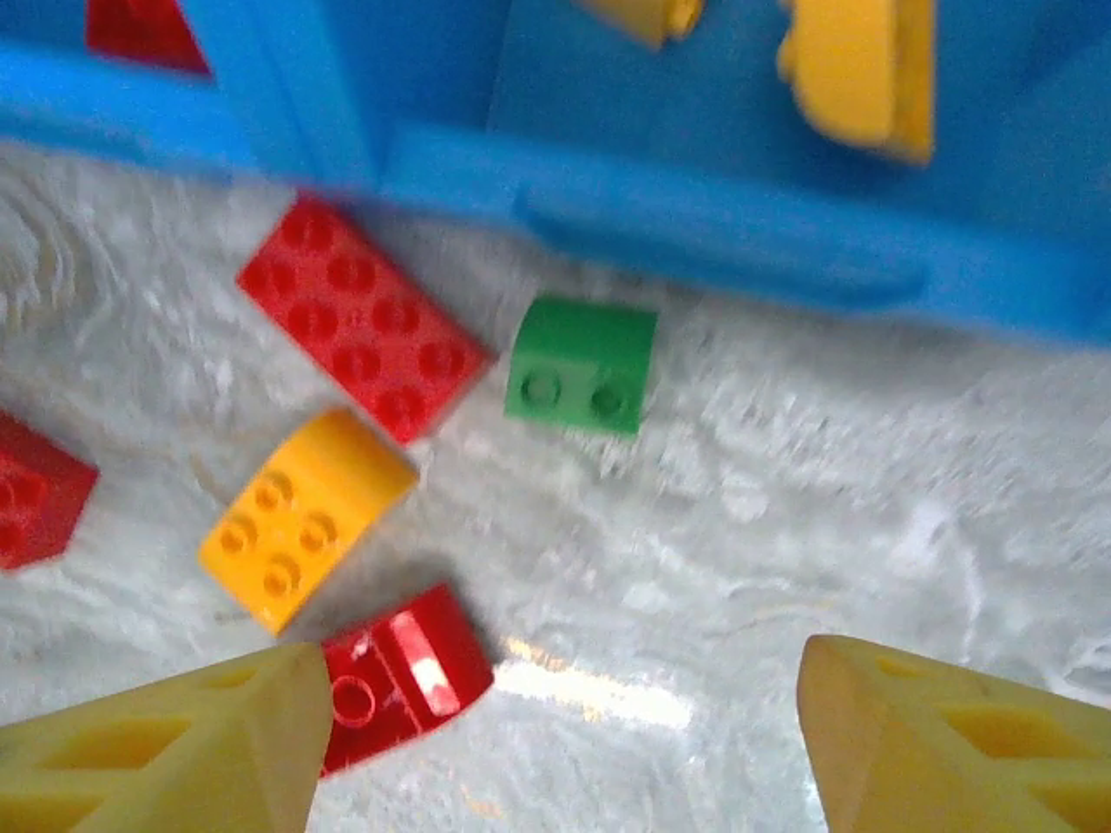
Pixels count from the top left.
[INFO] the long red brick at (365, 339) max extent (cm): 6.4
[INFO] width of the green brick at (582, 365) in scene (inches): 1.2
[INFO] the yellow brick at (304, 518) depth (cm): 17.8
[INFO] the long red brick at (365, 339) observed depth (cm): 17.2
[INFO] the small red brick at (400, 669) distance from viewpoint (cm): 17.5
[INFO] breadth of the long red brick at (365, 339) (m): 0.032
